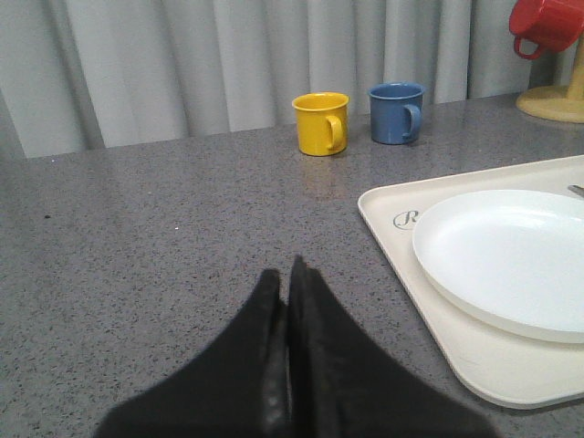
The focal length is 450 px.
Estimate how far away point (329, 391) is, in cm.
6.6
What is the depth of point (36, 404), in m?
0.290
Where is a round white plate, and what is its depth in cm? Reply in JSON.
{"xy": [502, 251], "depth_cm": 38.3}
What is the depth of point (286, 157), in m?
0.617
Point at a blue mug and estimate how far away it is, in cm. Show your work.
Location: (396, 100)
Opposite edges: (370, 113), (421, 113)
Size in pixels = 421 - 370 = 51 px
Real size ≈ 7.1 cm
Depth = focal length * real size / size in pixels = 450 * 7.1 / 51 = 62.6 cm
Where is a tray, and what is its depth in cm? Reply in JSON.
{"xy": [512, 370], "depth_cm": 28.1}
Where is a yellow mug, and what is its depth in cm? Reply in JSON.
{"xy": [321, 111], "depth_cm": 57.2}
